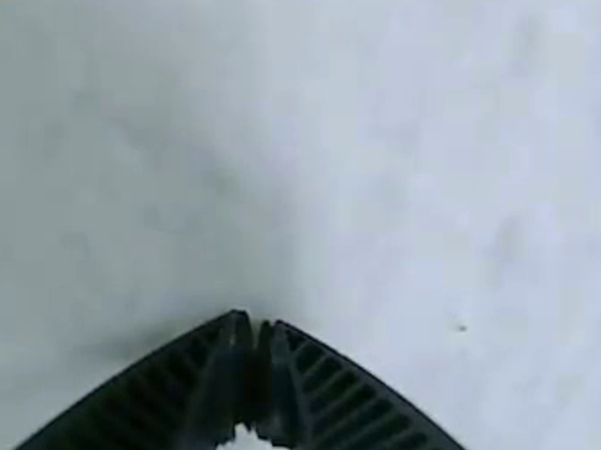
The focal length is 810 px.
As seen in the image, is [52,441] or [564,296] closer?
[52,441]

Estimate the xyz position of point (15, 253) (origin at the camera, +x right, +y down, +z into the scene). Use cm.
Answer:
(-4.6, 0.5, 12.7)

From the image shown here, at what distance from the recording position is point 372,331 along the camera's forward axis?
0.461 feet

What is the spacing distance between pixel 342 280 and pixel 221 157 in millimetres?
30

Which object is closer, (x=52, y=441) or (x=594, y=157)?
(x=52, y=441)

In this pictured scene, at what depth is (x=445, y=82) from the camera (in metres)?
0.129

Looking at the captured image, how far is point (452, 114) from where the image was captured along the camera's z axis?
13.1cm

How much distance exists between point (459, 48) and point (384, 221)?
0.030 m

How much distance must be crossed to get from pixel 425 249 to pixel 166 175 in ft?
0.149

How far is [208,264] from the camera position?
133mm

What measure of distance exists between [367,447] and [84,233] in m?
0.057

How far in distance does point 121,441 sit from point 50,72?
0.056m

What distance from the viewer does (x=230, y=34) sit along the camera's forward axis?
12.2 centimetres

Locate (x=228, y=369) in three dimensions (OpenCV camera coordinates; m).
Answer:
(-0.010, 0.021, 0.116)

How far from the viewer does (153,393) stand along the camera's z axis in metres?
0.109

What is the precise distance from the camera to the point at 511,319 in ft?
0.472

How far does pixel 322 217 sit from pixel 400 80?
0.025 metres

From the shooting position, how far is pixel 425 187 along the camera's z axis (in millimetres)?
134

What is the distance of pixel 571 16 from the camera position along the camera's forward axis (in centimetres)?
12.9

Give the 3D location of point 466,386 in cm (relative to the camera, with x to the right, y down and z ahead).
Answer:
(2.9, 2.9, 14.6)
